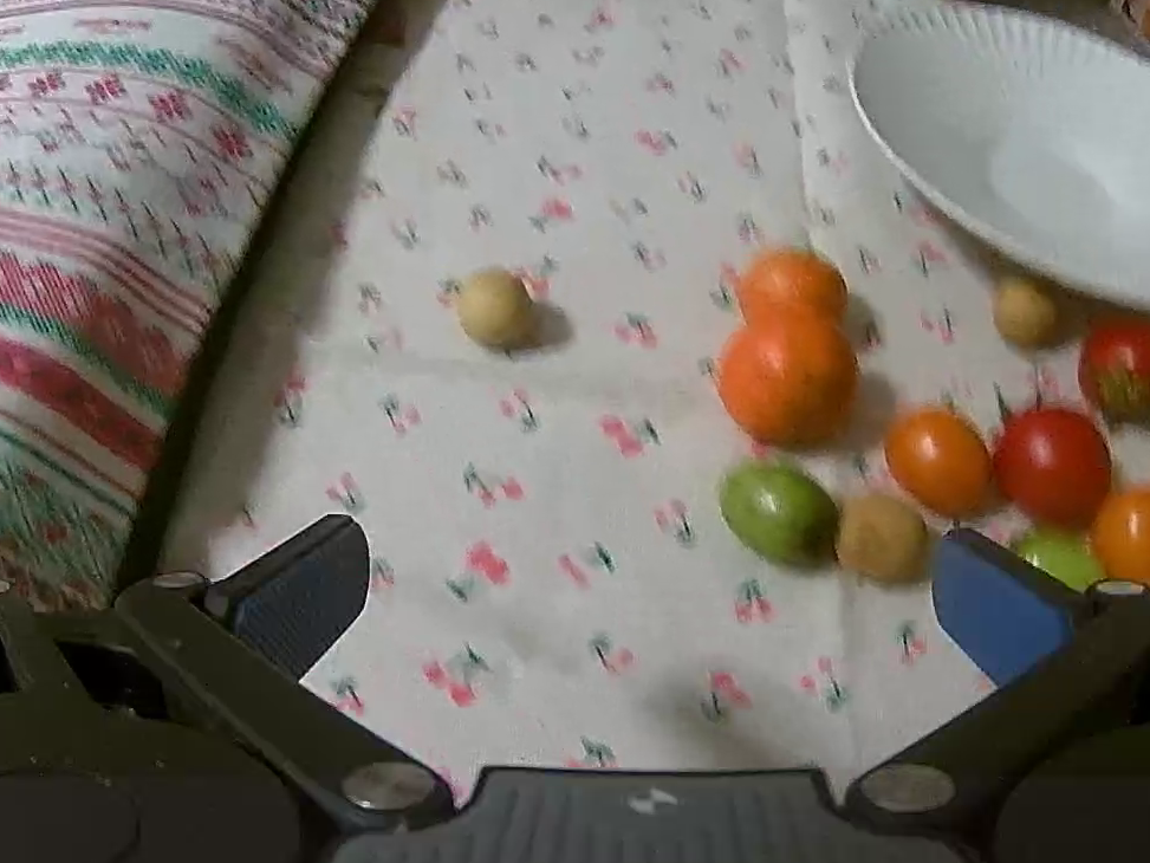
Comparing how far the red tomato @ (1047,455) and the yellowish fruit @ (496,305) are from the camera, the nearer is the red tomato.
Relative to the camera, the white ribbed plate sits at a depth of 0.40 m.
The real width of the yellowish fruit @ (496,305) is roughly 0.03 m.
The depth of the patterned cushion @ (70,118) is 0.26 m.
The cherry-print cloth @ (608,129) appears at a camera distance of 0.39 m.
